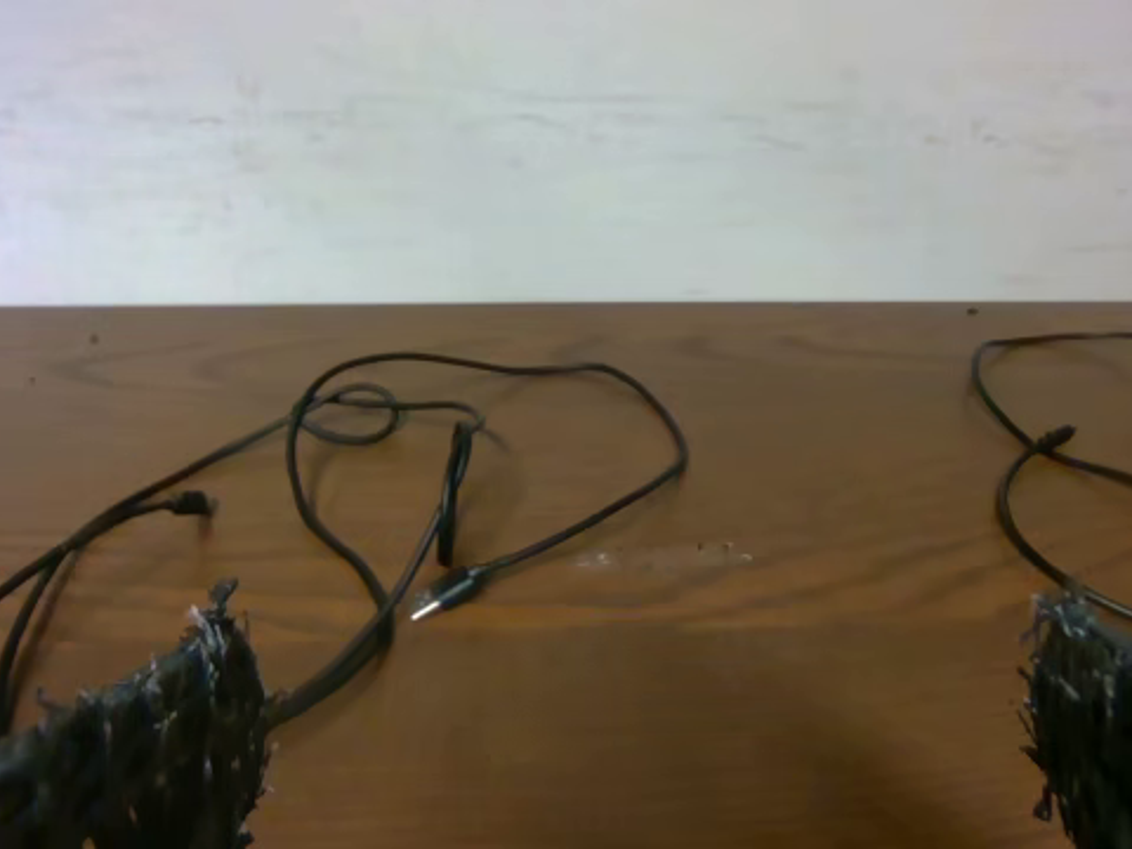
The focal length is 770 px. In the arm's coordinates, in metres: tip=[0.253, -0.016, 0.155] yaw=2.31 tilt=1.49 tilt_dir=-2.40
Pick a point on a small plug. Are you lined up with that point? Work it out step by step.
Small plug: at (456, 588)
Where the gripper would land if lowered straight down: below the image
Gap right in the image ≈ -0.078 m
Gap up in the image ≈ 0.190 m
Image right, in the arm's axes = (cos(yaw), sin(yaw)) = (cos(2.31), sin(2.31)) = (-0.674, 0.739)
Image up, in the arm's axes = (-sin(yaw), cos(yaw)) = (-0.739, -0.674)
Move = gap right × image right + gap up × image up = -0.078 × (-0.674, 0.739) + 0.190 × (-0.739, -0.674) = (-0.088, -0.186) m
Target = tip + move = (0.253, -0.016) + (-0.088, -0.186) = (0.165, -0.202) m
Length of the move = √((-0.088)² + (-0.186)²) = 0.206 m
Lined up (within 0.02 m)? 0.206 ≥ 0.02, so no
